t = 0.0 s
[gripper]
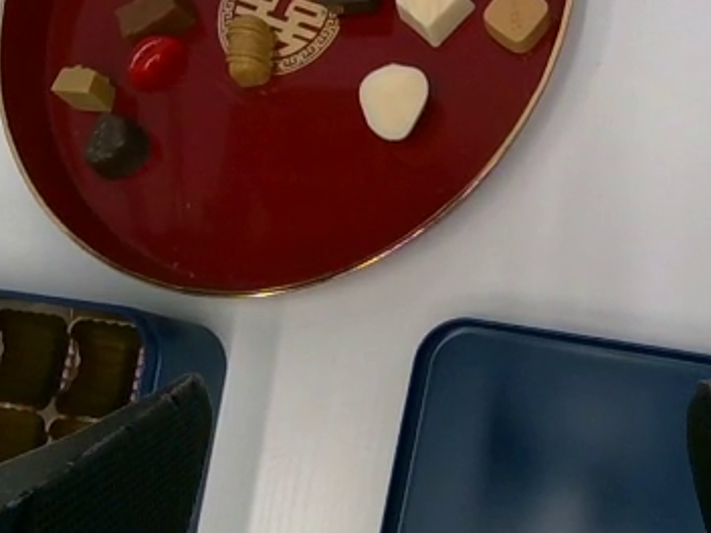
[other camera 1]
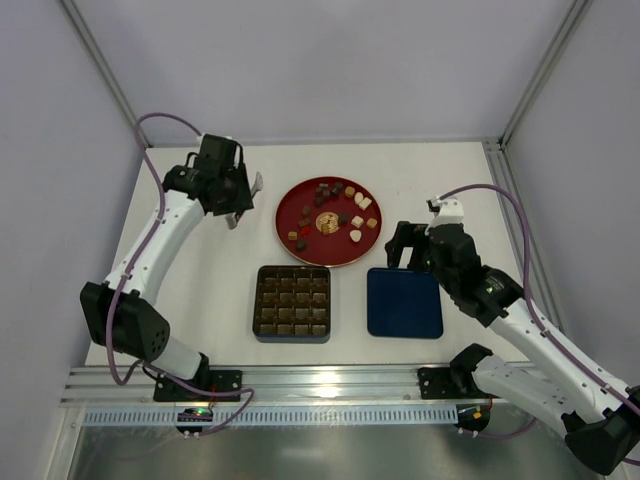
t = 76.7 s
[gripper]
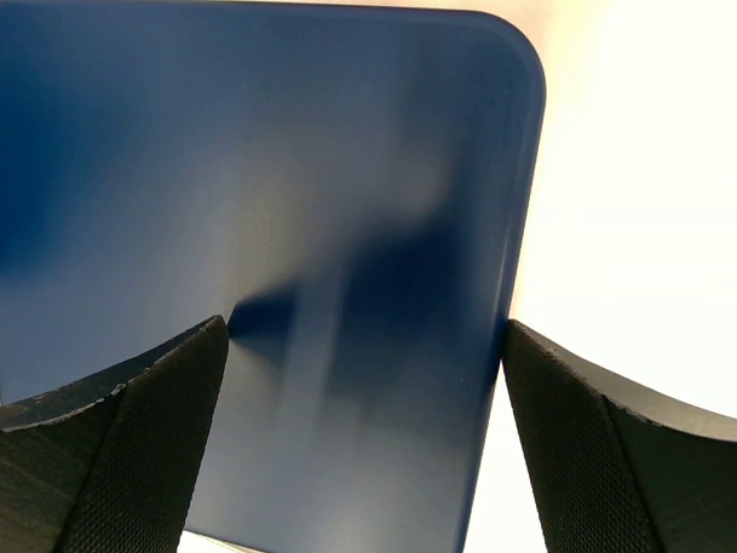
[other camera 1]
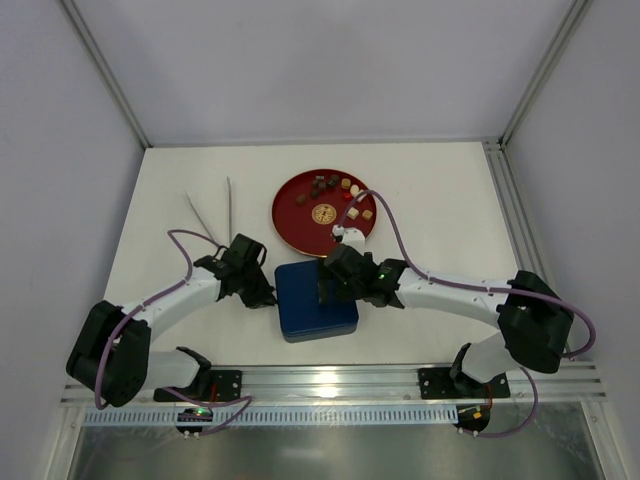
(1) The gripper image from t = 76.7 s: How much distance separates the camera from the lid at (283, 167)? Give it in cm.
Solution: 13.9 cm
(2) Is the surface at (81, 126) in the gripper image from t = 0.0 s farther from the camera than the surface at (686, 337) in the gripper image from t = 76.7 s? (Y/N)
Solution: Y
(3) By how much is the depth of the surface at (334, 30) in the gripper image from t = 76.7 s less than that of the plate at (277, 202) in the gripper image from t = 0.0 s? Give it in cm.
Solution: 26.0 cm
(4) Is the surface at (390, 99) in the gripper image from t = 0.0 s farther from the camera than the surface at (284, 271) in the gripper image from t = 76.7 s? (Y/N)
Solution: Y
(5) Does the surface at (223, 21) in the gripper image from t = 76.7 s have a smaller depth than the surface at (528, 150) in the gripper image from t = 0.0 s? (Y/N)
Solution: Y
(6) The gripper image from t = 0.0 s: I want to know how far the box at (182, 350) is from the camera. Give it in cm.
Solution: 35.2 cm
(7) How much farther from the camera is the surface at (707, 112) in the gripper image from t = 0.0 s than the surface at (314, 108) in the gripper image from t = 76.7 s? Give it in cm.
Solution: 19.4 cm
